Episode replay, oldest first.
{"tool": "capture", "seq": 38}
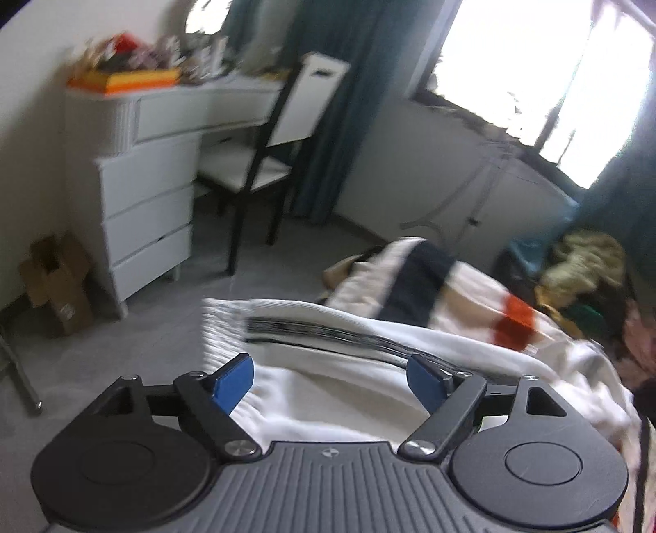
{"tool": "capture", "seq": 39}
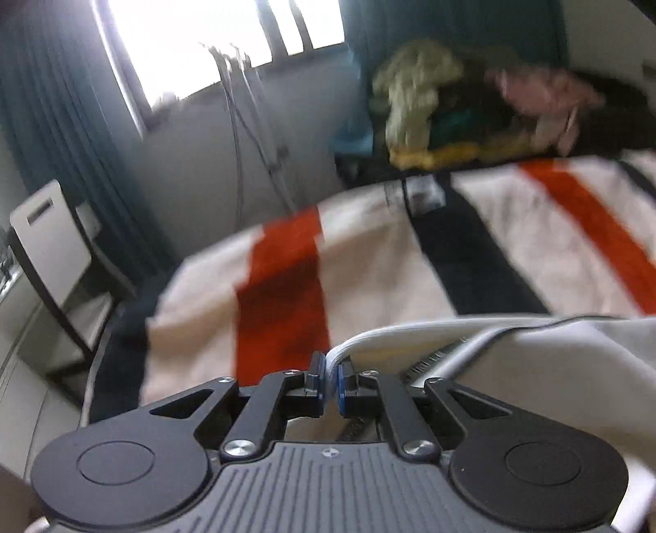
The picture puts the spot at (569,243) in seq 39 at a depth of 27.6 cm.
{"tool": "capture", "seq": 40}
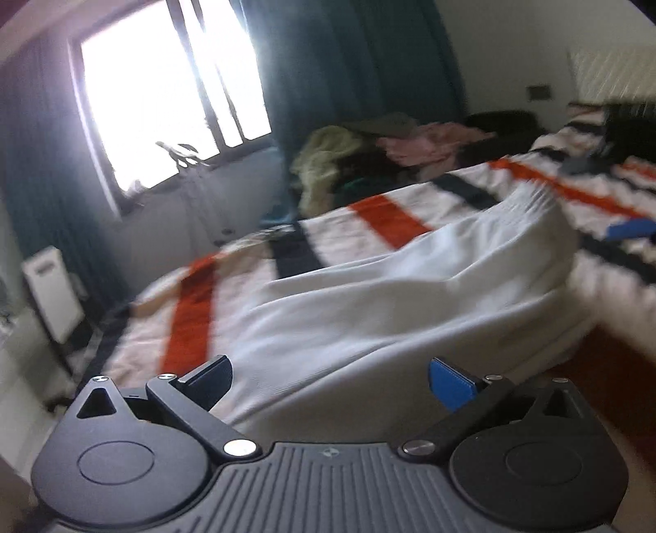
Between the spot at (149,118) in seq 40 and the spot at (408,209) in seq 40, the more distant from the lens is the spot at (149,118) in seq 40.
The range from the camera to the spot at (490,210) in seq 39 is 34.2 cm.
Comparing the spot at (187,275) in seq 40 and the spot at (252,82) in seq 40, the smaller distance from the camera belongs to the spot at (187,275) in seq 40.
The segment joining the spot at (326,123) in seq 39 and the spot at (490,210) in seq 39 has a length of 113.0 cm.
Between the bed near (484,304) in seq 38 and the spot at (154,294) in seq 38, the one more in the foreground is the bed near (484,304) in seq 38.
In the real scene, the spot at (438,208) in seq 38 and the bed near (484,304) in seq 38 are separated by 113.9 cm, point to point.
